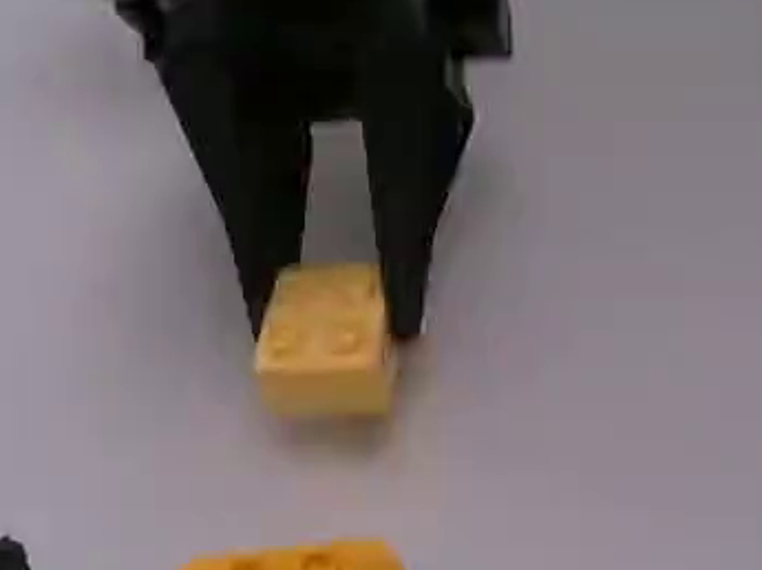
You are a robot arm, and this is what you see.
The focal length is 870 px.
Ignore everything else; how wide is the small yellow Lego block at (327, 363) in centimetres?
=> 3.3 centimetres
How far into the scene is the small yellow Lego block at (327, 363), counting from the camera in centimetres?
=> 21.6 centimetres
